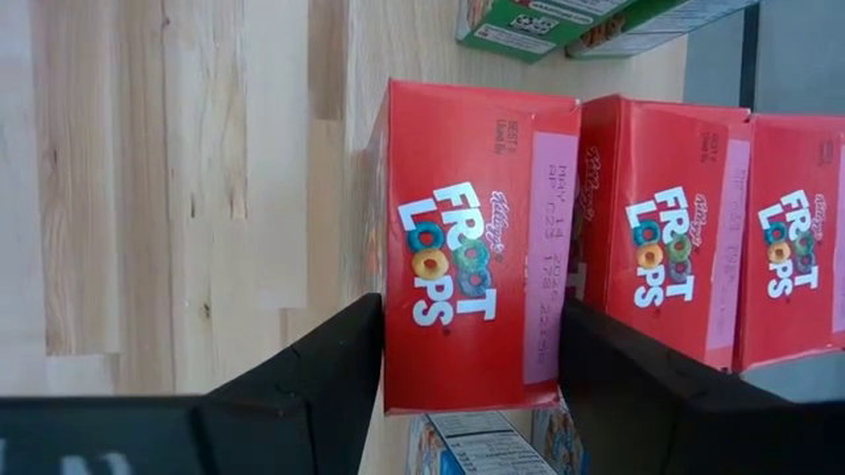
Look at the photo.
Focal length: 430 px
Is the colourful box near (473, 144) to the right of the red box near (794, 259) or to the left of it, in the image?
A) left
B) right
A

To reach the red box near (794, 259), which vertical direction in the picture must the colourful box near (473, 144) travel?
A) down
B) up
A

